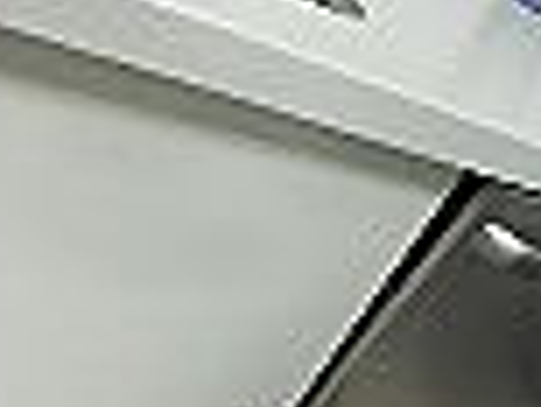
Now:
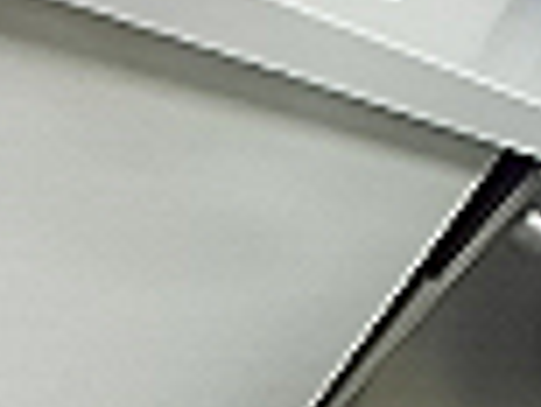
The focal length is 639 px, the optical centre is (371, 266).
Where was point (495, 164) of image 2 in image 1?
[458, 185]
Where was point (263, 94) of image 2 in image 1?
[230, 121]
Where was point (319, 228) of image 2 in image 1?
[288, 244]
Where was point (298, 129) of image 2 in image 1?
[265, 151]
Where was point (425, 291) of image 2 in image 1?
[393, 304]
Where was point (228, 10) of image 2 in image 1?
[192, 42]
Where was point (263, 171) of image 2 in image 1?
[232, 191]
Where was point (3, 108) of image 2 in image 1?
out of view
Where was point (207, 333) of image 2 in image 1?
[179, 346]
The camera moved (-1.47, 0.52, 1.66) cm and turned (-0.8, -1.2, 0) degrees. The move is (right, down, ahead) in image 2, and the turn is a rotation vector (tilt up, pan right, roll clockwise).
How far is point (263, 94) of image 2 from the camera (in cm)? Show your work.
In image 1: (230, 121)
Lens distortion: small
Without the rotation = (230, 121) rotated by (0.8, 1.2, 0) degrees = (244, 112)
Shift in x = 244 − 263 = -19 px
Pixels from centre = 244 − 371 = -127 px
Depth = (focal length × move right − pixels from centre × move ahead) / shift = (639 × (-1.47) − (-127) × 1.66) / (-19) = (-939.33 − (-210.82)) / (-19) = -728.51 / (-19) = 38.3 cm
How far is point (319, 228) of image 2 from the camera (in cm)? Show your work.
In image 1: (288, 244)
Lens distortion: small
Without the rotation = (288, 244) rotated by (0.8, 1.2, 0) degrees = (302, 235)
Shift in x = 302 − 319 = -17 px
Pixels from centre = 302 − 371 = -69 px
Depth = (focal length × move right − pixels from centre × move ahead) / shift = (639 × (-1.47) − (-69) × 1.66) / (-17) = (-939.33 − (-114.54)) / (-17) = -824.79 / (-17) = 48.5 cm
